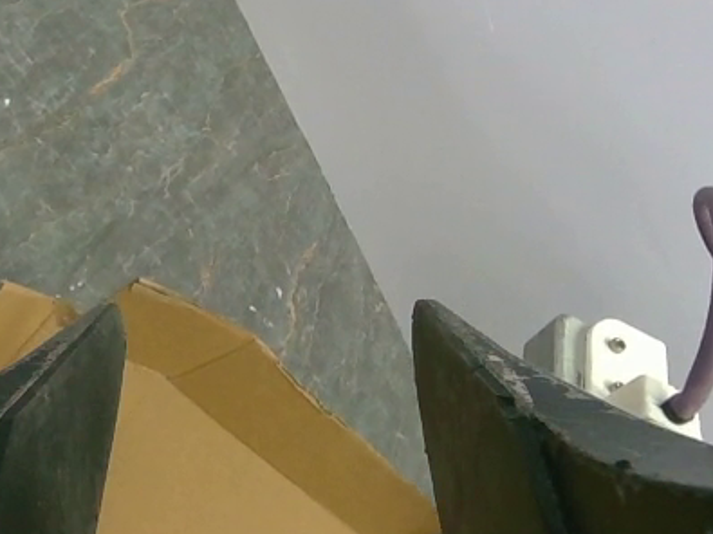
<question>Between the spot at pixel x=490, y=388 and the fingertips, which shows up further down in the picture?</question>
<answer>The spot at pixel x=490, y=388 is further down in the picture.</answer>
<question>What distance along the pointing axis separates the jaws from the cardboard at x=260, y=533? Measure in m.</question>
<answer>Still 0.025 m.</answer>
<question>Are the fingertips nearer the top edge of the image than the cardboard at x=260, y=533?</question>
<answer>Yes.</answer>
